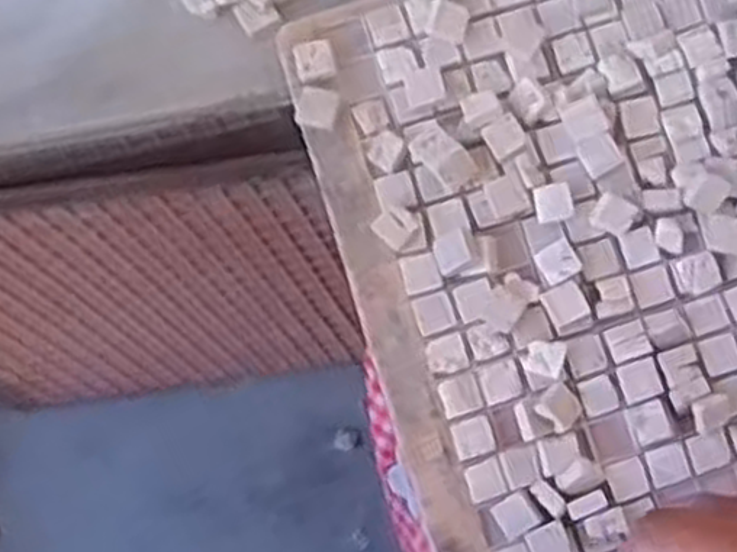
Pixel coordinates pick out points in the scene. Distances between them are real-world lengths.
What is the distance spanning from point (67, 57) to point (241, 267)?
288 mm

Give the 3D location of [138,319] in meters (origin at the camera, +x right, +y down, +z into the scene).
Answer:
(-0.160, 0.032, 0.856)

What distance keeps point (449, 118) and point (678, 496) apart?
7.15 inches

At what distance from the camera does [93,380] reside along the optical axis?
96.7cm

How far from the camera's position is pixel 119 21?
0.504 m

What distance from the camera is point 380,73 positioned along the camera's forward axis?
0.460 meters

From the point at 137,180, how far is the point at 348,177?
0.734 feet

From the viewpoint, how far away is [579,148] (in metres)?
0.434

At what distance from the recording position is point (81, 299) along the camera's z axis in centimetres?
81.9

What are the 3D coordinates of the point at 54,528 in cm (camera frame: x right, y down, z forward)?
(-25.2, 21.3, 99.1)

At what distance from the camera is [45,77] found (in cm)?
50.5

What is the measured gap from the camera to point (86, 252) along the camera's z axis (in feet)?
2.431

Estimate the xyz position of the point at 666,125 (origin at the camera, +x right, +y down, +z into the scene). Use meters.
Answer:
(0.122, -0.062, 0.429)

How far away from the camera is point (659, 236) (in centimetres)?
42.3

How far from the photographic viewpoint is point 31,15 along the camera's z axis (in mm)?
513
